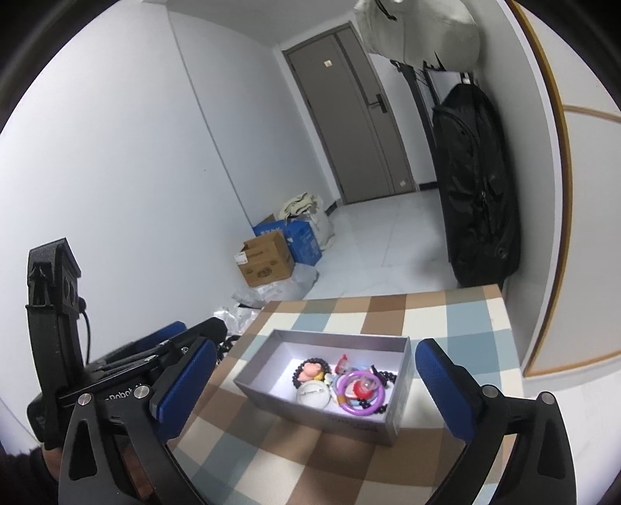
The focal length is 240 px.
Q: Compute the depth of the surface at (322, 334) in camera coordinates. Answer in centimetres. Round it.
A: 28 cm.
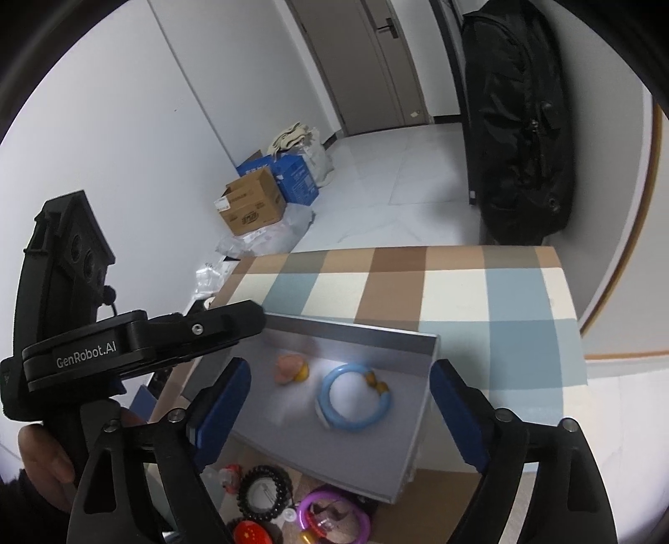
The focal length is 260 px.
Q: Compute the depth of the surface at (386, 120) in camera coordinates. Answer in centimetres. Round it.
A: 199 cm.
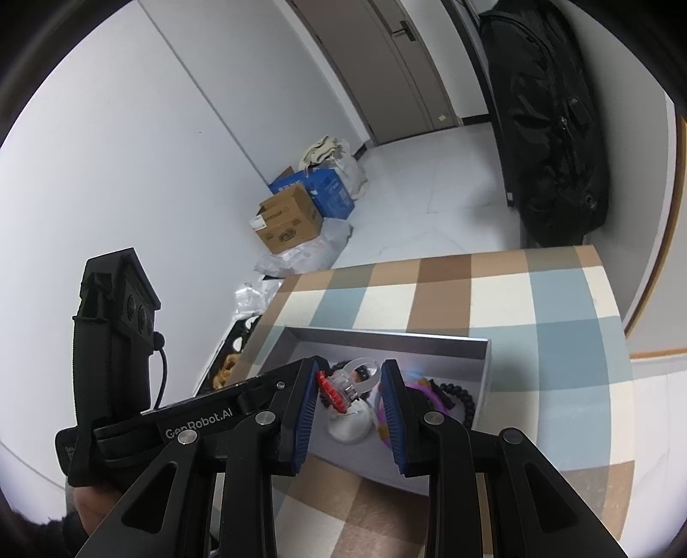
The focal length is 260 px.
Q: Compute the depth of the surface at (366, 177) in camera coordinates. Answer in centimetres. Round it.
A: 164 cm.
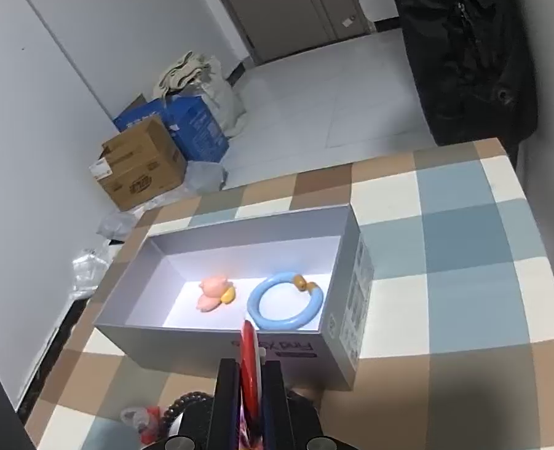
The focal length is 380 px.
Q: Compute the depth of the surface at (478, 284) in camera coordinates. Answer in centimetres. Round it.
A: 22 cm.
